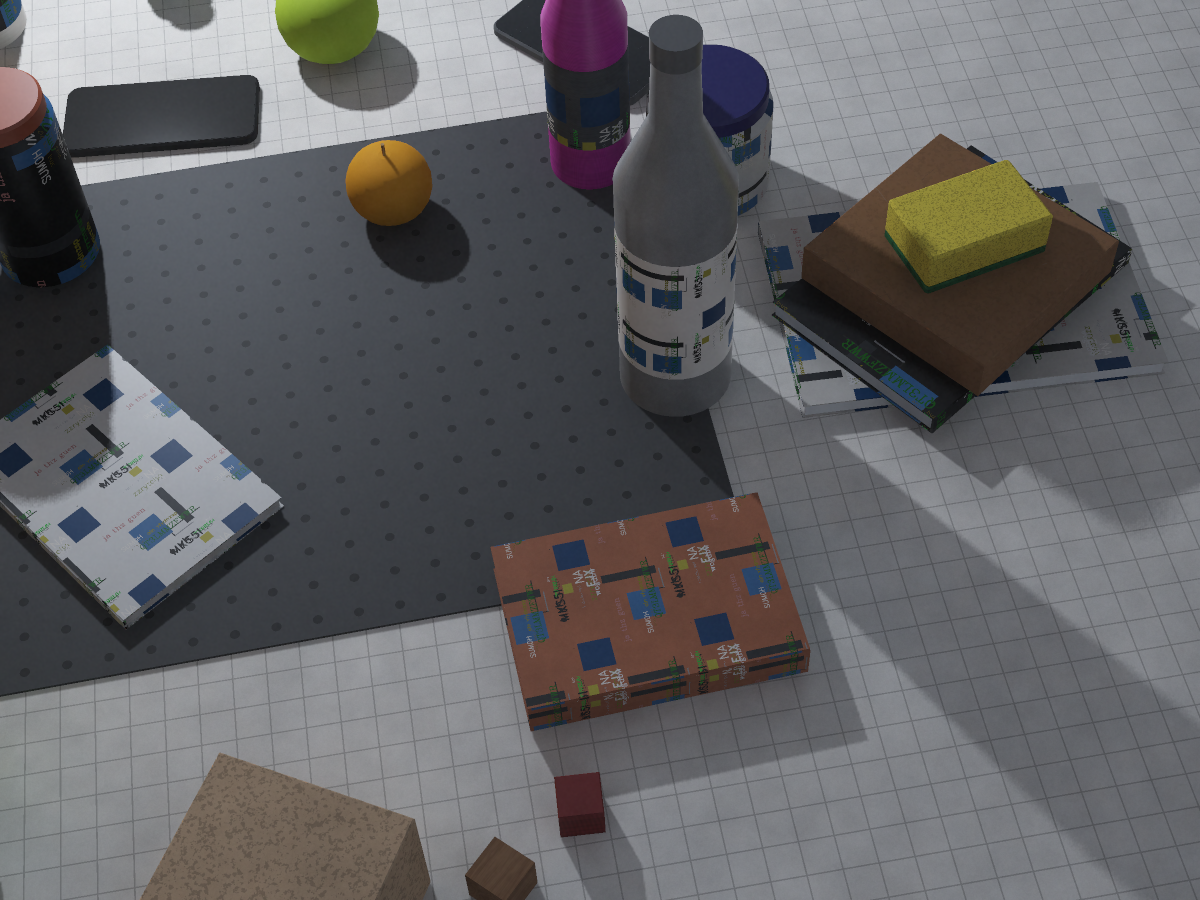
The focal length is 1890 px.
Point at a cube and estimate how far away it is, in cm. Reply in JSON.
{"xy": [580, 804], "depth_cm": 107.3}
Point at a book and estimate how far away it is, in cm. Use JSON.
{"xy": [648, 611], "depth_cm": 114.5}
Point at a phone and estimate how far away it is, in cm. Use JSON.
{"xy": [162, 115], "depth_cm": 144.2}
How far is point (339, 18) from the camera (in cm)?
142.8
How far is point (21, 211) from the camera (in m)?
1.281
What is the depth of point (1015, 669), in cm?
114.5
